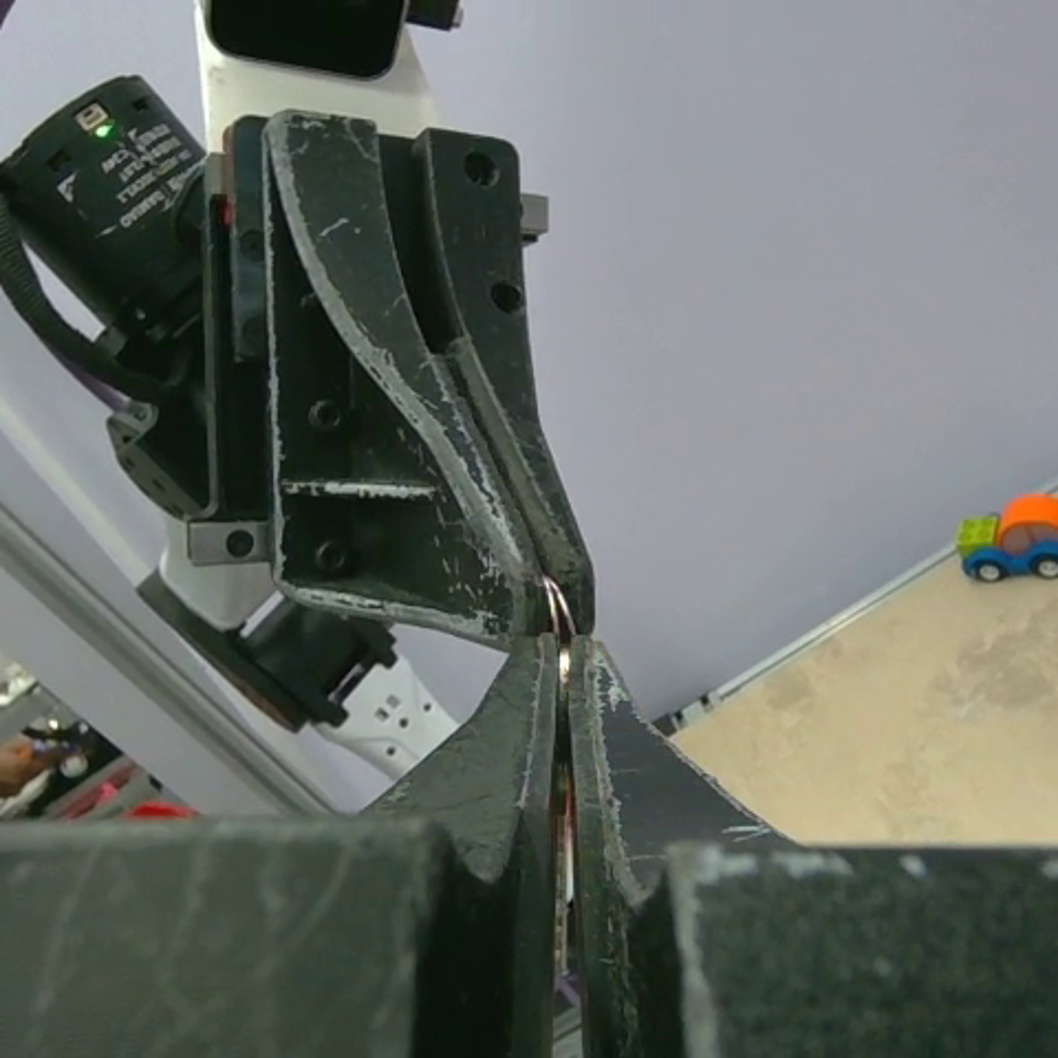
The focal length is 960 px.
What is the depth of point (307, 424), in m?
0.20
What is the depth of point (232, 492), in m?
0.21
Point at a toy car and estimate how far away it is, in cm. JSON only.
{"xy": [1019, 541], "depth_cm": 79.4}
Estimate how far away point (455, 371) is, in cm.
18.6
